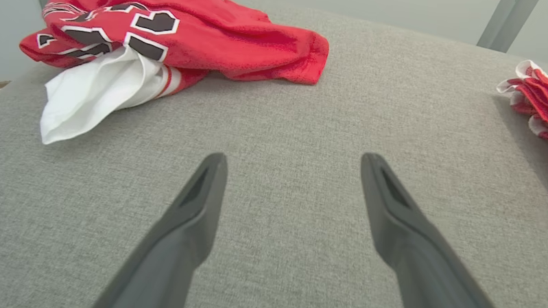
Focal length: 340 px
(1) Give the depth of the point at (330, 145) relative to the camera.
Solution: 25.0 cm
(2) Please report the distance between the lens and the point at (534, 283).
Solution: 19.6 cm
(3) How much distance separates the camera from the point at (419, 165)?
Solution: 24.6 cm
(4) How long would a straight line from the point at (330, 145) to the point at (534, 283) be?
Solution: 15.3 cm
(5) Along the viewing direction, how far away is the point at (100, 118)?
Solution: 21.3 cm
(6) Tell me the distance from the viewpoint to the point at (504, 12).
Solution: 68.7 cm
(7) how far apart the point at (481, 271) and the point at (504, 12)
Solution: 71.9 cm
